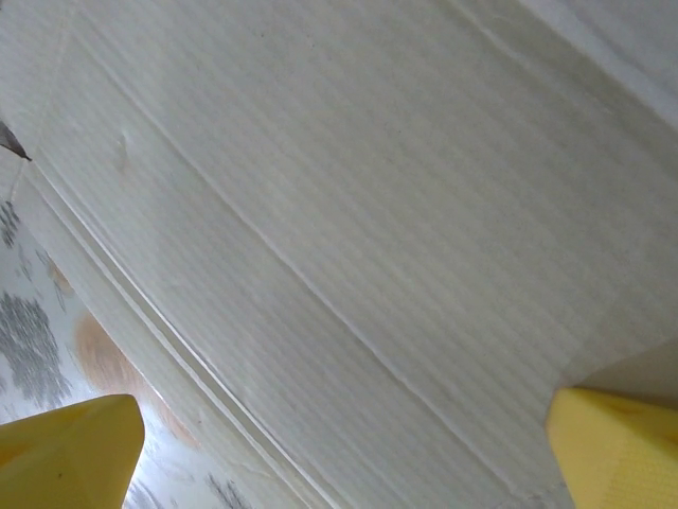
measured fingertip distance to the creased paper box at pixel (350, 212) - 47 mm
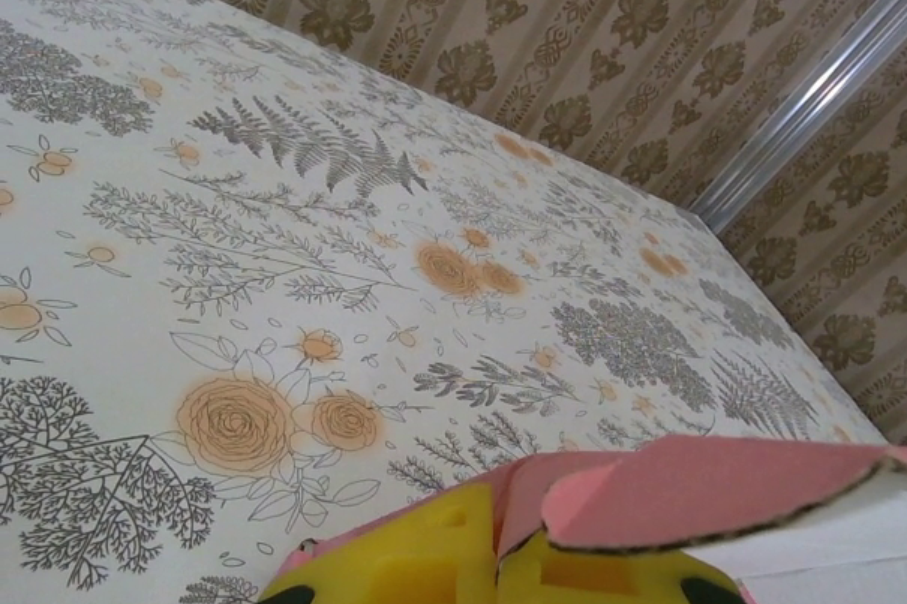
measured fingertip distance to the paper box at pixel (720, 490) - 45 mm
